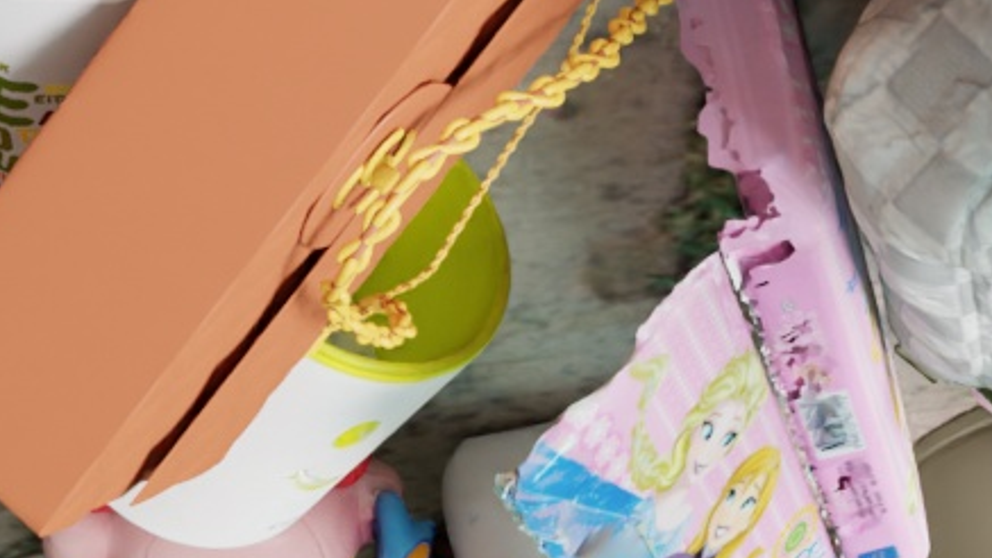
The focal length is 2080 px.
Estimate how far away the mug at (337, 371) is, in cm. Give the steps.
Endpoints: (167, 541), (499, 214)
True size ~ 12.1 cm
Apparent size = sqrt((499 - 167)**2 + (541 - 214)**2) = 466 px
Depth = focal length * true size / apparent size = 2080 * 12.1 / 466 = 54.0 cm
